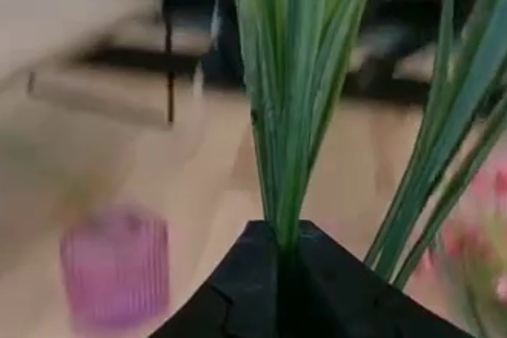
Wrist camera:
A grasp on the pink ribbed vase at (119, 266) requires a jaw opening of about 2.6 in.
